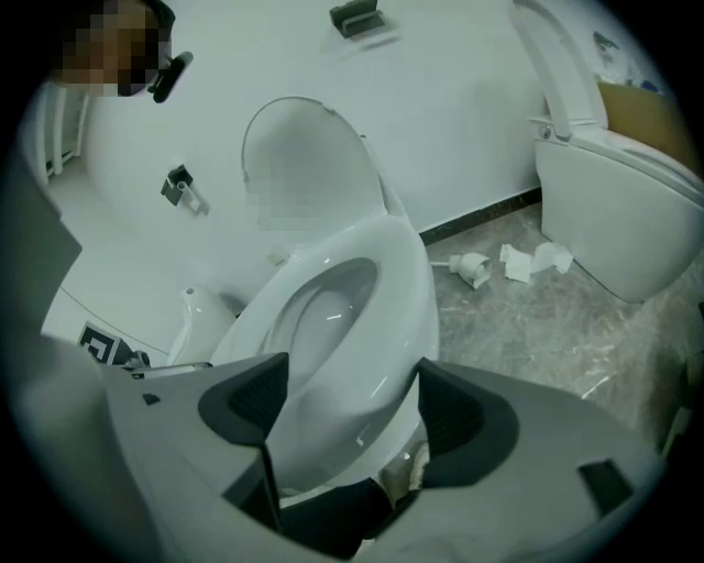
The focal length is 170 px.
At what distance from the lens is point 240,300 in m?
1.22

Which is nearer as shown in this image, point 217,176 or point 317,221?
point 317,221

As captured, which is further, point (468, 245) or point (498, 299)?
point (468, 245)

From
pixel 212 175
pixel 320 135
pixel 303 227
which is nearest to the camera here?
pixel 320 135

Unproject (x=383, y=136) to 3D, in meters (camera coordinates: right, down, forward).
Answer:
(0.116, -0.547, 0.526)

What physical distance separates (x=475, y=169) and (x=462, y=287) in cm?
53.6

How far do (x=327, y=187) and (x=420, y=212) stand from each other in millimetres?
522

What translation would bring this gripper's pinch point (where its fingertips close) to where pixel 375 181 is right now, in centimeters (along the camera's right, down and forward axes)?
(5.9, -27.8, 25.2)

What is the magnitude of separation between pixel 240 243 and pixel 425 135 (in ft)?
3.56

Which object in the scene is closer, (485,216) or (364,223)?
(364,223)

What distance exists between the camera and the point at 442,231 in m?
0.78

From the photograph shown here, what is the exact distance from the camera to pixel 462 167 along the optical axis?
566mm

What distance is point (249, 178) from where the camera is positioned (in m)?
0.39

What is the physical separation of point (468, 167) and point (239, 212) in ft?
3.71

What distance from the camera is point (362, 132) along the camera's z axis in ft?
1.70

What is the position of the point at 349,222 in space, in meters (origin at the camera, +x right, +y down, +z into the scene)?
(-0.011, -0.142, 0.420)

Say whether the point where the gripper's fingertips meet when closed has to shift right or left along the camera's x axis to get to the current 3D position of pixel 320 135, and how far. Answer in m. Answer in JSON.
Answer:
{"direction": "left", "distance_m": 0.072}

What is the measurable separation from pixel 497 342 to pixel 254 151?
0.89 meters

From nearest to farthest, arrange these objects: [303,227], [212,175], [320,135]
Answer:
1. [320,135]
2. [303,227]
3. [212,175]

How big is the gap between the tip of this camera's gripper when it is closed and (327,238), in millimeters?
385

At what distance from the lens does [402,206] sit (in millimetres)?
396

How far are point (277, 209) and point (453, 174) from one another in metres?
0.72

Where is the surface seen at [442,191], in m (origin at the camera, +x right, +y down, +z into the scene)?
(0.405, -0.387, 0.651)

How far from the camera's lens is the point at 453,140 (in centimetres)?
49.8

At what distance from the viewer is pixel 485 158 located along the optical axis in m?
0.52

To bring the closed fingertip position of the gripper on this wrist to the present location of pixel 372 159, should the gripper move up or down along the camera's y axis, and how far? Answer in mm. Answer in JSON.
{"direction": "up", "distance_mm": 324}

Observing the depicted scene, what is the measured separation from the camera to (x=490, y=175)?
0.56 m
